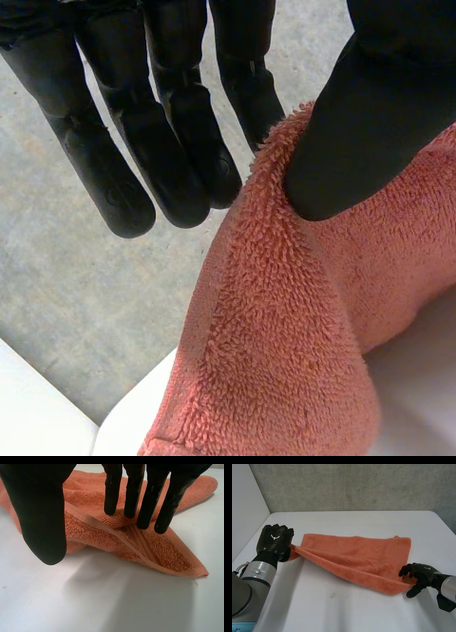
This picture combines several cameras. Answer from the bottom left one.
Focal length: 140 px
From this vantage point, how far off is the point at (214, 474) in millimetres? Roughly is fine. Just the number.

476

